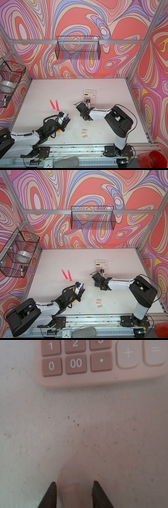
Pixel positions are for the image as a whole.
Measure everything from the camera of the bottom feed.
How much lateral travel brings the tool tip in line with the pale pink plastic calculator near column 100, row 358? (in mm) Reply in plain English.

Taken left-right from the claw, the pale pink plastic calculator near column 100, row 358 is located 26 mm to the right.

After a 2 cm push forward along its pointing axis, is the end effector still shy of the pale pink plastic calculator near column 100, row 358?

Yes.

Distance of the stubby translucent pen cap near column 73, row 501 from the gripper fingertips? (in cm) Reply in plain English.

The distance from the fingertips to the stubby translucent pen cap near column 73, row 501 is 1.4 cm.

